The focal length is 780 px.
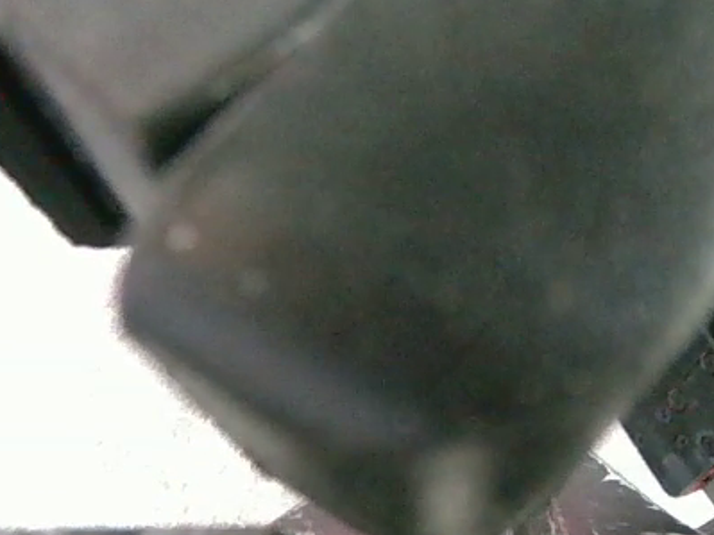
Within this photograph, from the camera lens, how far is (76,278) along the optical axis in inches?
14.67

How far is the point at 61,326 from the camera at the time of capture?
1.178 feet

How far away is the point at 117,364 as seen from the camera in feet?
1.155

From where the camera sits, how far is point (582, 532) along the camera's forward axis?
73 mm

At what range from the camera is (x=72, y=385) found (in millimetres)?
346

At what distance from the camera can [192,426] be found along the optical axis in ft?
1.116

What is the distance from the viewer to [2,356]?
1.147 ft

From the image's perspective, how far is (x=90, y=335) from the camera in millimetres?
358
